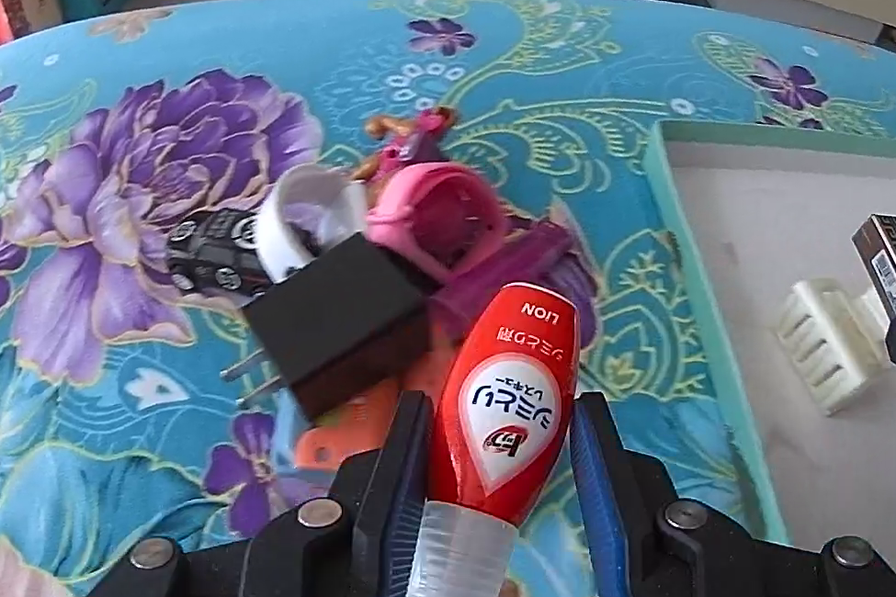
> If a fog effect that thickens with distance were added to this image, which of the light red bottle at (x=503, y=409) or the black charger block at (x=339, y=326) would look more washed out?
the black charger block
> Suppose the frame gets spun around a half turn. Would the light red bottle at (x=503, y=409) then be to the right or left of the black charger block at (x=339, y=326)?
left
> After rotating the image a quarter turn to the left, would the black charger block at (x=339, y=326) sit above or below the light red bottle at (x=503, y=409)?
below
